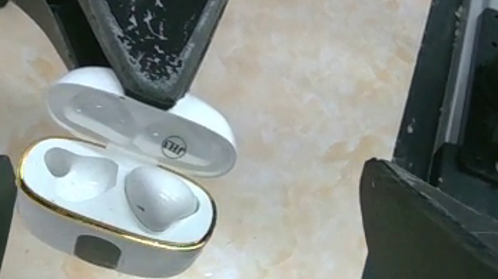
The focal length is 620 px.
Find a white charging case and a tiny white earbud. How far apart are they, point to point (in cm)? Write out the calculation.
White charging case: at (72, 206), depth ~ 15.5 cm
Tiny white earbud: at (160, 196), depth ~ 15.4 cm
Offset across the image ~ 2.2 cm
Depth offset = 15.5 - 15.4 = 0.1 cm
Straight-line distance = sqrt(offset across the image**2 + depth offset**2) = sqrt(2.2**2 + 0.1**2) = 2.2 cm
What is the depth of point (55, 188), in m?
0.158
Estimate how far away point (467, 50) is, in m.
0.574
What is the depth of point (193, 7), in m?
0.179
